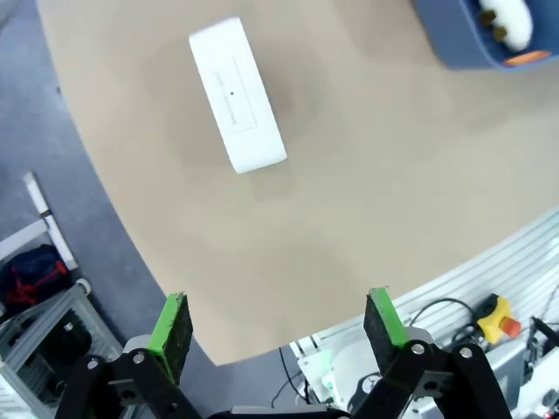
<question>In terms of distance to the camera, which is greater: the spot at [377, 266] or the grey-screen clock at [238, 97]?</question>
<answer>The spot at [377, 266]</answer>
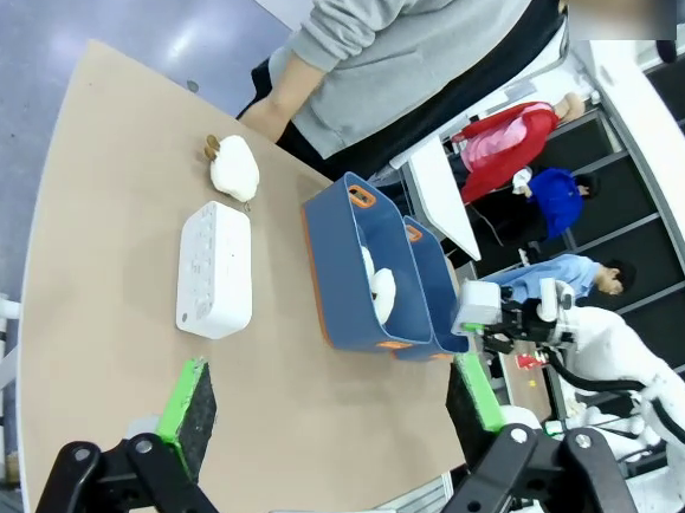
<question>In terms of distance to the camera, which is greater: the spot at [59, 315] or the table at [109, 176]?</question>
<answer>The table at [109, 176]</answer>
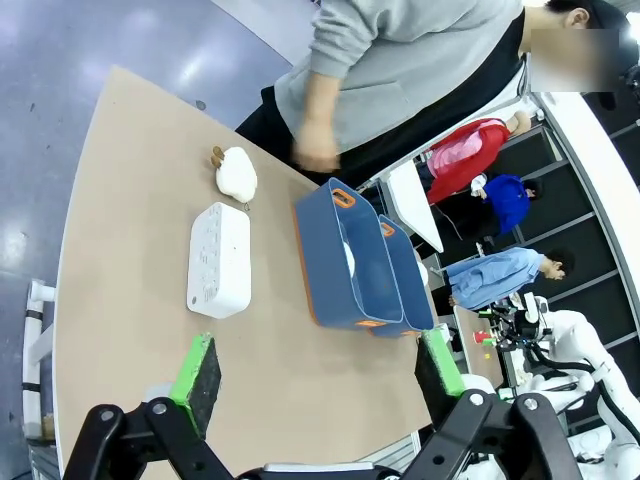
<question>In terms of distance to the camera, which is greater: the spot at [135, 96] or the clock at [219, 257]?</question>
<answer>The spot at [135, 96]</answer>
